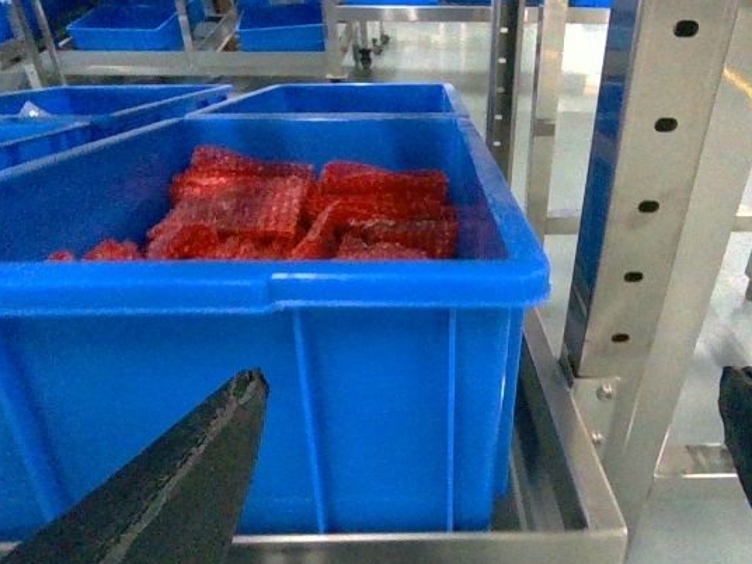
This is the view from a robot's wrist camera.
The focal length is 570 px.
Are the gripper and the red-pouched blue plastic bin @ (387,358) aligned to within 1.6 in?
No
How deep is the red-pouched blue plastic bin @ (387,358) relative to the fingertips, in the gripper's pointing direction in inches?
4.6 in
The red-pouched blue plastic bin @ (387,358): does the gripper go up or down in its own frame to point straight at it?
Down
